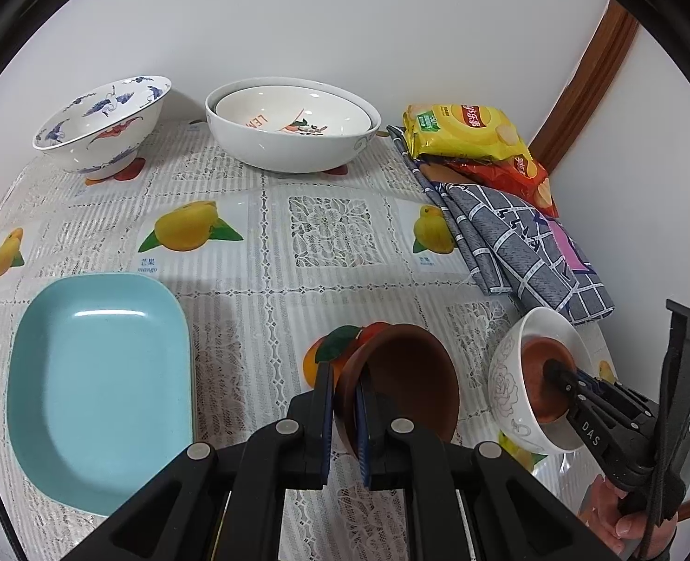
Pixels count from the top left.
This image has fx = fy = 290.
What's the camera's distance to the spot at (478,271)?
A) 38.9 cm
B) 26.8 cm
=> B)
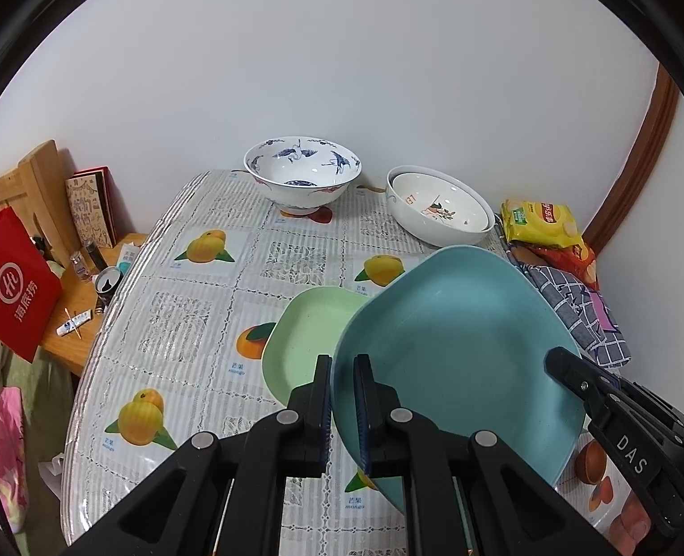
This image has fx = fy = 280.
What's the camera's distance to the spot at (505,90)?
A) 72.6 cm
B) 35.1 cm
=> B)
